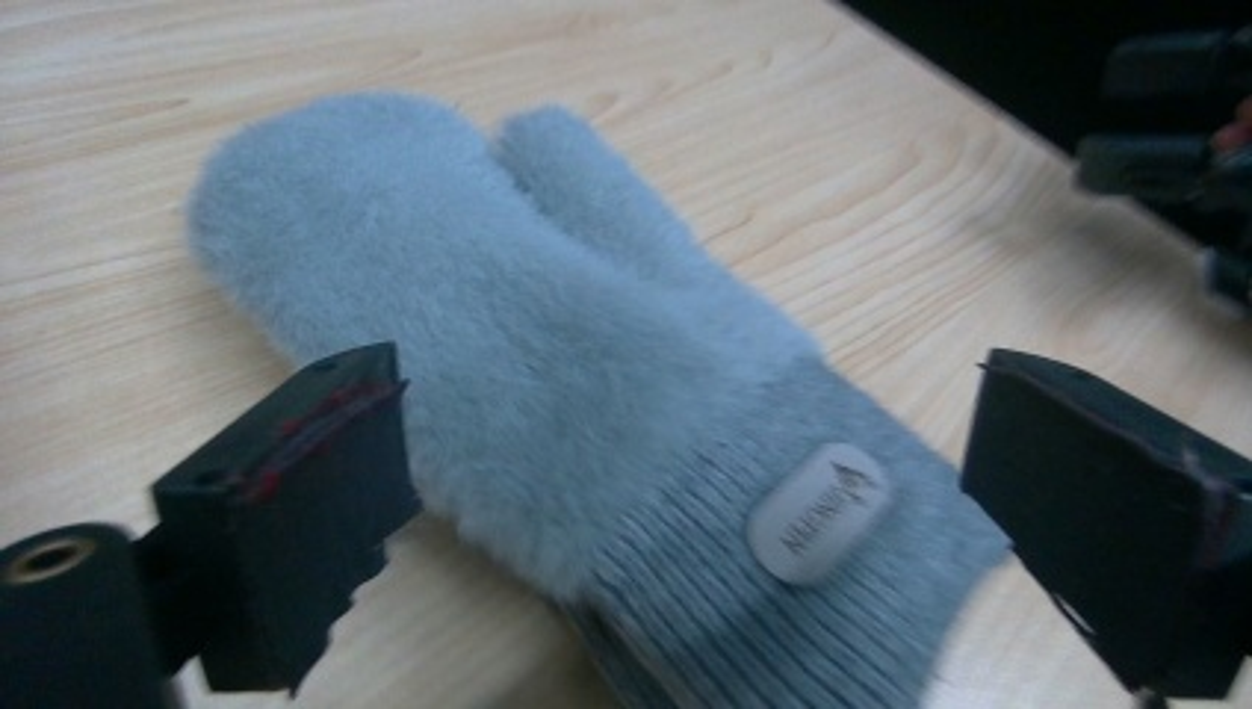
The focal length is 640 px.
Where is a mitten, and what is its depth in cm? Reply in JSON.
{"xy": [562, 341], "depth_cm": 13.8}
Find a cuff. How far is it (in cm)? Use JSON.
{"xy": [716, 524], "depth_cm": 11.5}
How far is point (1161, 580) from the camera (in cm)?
6.3
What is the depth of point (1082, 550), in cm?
7.2
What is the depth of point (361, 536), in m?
0.077
